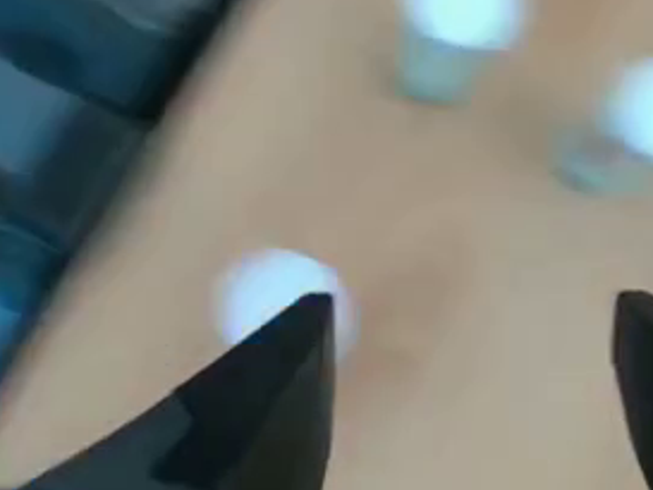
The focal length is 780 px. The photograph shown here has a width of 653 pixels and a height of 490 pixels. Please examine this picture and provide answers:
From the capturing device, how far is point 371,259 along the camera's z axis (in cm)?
23.8

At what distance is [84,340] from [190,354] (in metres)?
0.031

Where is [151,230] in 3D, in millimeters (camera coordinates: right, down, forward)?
(-52, -5, 237)

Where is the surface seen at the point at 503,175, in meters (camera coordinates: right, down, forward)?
(0.057, -0.022, 0.242)

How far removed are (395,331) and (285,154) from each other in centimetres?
6.4

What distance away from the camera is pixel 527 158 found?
0.796 feet

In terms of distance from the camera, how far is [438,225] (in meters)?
0.240

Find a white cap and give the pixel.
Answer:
[276, 290]

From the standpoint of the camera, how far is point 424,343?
23.6 cm

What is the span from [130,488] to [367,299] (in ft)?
0.587

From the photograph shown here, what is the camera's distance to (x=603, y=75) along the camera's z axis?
0.246m

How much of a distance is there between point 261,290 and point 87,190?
0.268 feet

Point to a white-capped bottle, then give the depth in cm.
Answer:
(458, 22), 18.2 cm

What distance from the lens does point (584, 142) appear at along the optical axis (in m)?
0.232

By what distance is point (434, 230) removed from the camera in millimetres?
240

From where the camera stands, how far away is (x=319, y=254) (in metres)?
0.238
